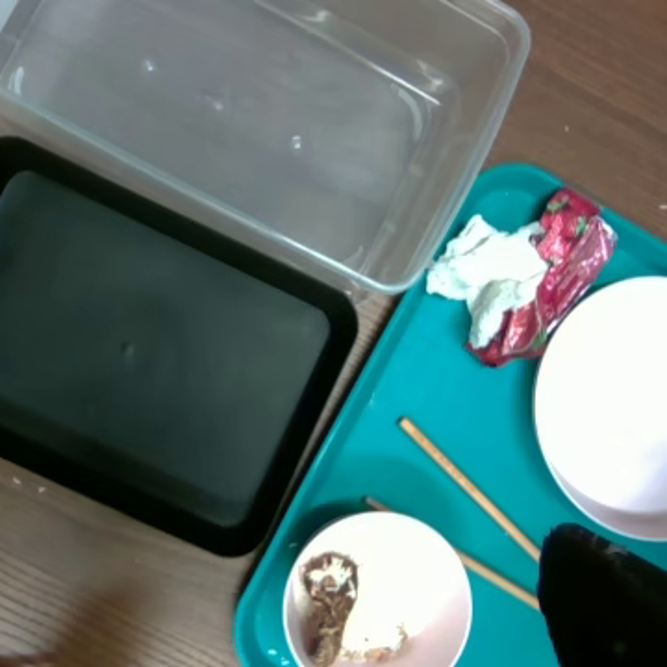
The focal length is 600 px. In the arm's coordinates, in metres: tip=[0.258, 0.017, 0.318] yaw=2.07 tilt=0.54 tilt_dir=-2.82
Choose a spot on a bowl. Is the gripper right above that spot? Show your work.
Bowl: pixel (412, 575)
Going straight down, the gripper lands at: (202, 416)
Offset right in the image ≈ 0.140 m
Offset up in the image ≈ -0.103 m
Image right, in the arm's axes = (cos(yaw), sin(yaw)) = (cos(2.07), sin(2.07)) = (-0.479, 0.878)
Image up, in the arm's axes = (-sin(yaw), cos(yaw)) = (-0.878, -0.479)
Move = offset right × image right + offset up × image up = 0.140 × (-0.479, 0.878) + (-0.103) × (-0.878, -0.479) = (0.023, 0.172) m
New position = tip + move = (0.258, 0.017) + (0.023, 0.172) = (0.281, 0.189) m
Distance to move = √(0.023² + 0.172²) = 0.174 m
Lined up (within 0.02 m)? 0.174 ≥ 0.02, so no
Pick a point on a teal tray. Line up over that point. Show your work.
Teal tray: pixel (425, 380)
Going straight down, the gripper lands at: (202, 416)
Offset right in the image ≈ 0.158 m
Offset up in the image ≈ 0.026 m
Image right, in the arm's axes = (cos(yaw), sin(yaw)) = (cos(2.07), sin(2.07)) = (-0.479, 0.878)
Image up, in the arm's axes = (-sin(yaw), cos(yaw)) = (-0.878, -0.479)
Move = offset right × image right + offset up × image up = 0.158 × (-0.479, 0.878) + 0.026 × (-0.878, -0.479) = (-0.099, 0.126) m
New position = tip + move = (0.258, 0.017) + (-0.099, 0.126) = (0.159, 0.143) m
Distance to move = √((-0.099)² + 0.126²) = 0.160 m
Lined up already (within 0.02 m)? 0.160 ≥ 0.02, so no
